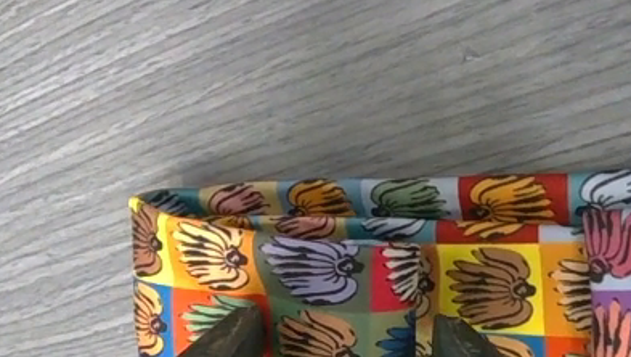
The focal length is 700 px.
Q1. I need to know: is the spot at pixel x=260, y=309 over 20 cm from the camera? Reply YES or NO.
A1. NO

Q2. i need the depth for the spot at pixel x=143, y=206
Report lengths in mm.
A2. about 162 mm

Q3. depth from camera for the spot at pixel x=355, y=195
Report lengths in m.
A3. about 0.162 m

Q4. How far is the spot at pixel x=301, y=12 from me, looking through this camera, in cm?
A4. about 16.3 cm

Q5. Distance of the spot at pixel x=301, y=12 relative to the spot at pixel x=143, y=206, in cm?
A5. about 5.7 cm

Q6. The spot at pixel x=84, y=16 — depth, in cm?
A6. about 18.8 cm

